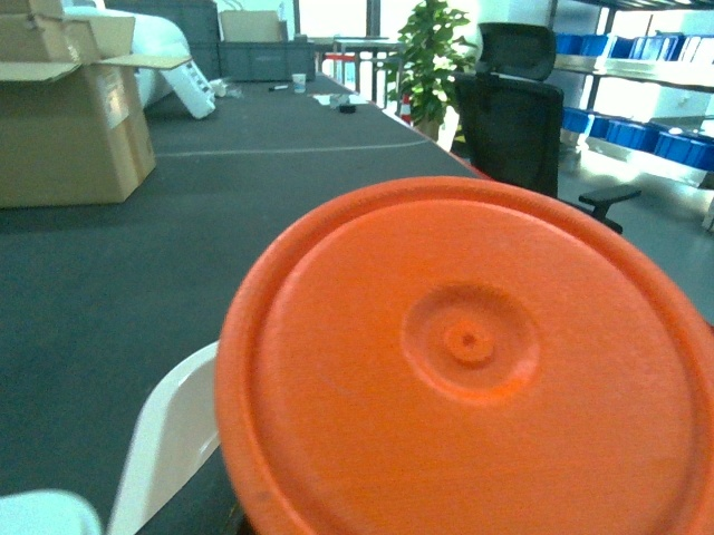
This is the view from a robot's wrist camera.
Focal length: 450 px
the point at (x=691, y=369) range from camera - 0.068 metres
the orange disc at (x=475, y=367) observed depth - 0.070 metres
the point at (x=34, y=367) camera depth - 0.486 metres
